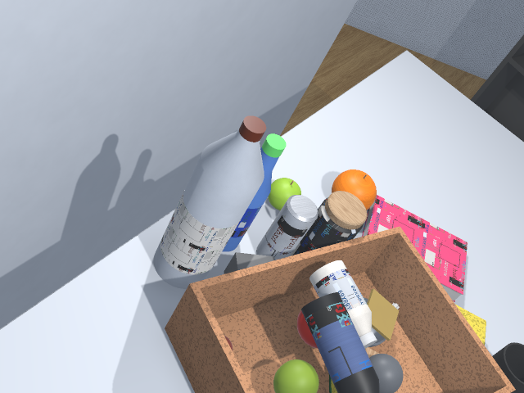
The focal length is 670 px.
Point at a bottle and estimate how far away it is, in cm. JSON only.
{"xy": [211, 205], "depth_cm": 86.7}
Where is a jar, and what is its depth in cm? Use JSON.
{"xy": [334, 222], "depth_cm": 102.6}
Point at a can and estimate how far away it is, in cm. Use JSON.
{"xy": [288, 228], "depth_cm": 102.2}
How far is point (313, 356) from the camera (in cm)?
101.4
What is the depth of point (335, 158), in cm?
134.2
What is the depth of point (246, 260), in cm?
101.6
